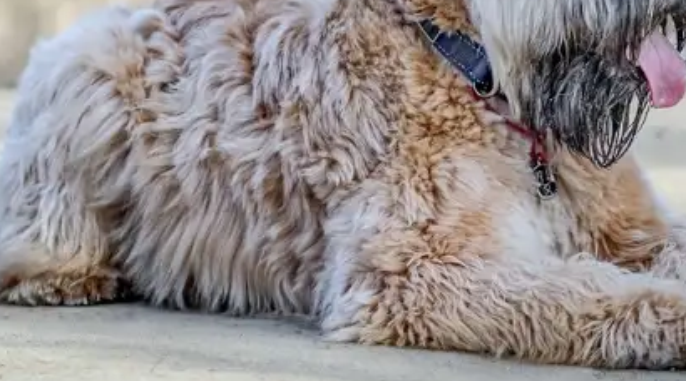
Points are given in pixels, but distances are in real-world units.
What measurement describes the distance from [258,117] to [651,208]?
3.73 feet

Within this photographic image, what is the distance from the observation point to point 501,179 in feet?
19.3

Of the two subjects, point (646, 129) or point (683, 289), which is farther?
point (646, 129)

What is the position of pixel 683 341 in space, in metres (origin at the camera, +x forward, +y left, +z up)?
(5.30, -0.82, -0.36)

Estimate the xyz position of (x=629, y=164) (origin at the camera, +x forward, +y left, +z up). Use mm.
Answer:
(6261, -813, 73)

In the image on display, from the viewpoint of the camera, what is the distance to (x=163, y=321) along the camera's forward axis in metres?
6.26

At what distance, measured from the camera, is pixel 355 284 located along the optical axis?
18.9ft

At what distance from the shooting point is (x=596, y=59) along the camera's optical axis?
5.89 m

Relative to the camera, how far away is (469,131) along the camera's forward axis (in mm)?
5907

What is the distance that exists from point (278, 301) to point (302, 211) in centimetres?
34

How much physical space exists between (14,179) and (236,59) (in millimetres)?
889

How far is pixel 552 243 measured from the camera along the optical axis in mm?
5955

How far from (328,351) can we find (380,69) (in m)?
0.87

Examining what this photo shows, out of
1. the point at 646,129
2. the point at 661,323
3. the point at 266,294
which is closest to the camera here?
the point at 661,323

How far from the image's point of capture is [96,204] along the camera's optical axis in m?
6.62

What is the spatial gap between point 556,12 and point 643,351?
99 cm

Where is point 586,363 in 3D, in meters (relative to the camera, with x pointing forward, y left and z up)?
(5.44, -0.60, -0.43)

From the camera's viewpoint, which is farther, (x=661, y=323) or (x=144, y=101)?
(x=144, y=101)

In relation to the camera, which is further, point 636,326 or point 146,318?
point 146,318

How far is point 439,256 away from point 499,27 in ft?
2.12

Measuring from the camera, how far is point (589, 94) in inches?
231

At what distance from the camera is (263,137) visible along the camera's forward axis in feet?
20.2

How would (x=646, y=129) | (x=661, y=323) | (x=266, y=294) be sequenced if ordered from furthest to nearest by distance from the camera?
(x=646, y=129) → (x=266, y=294) → (x=661, y=323)
